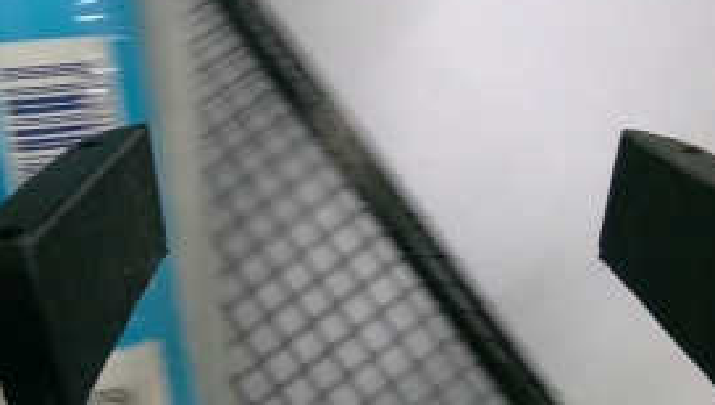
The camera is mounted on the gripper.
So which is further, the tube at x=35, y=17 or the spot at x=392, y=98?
The spot at x=392, y=98
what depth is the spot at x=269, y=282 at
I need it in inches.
9.4 in
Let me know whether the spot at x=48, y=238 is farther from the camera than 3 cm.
Yep
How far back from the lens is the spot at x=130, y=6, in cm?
12.0 cm
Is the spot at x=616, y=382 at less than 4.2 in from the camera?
Nope
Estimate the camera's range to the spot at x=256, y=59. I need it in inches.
9.7 in
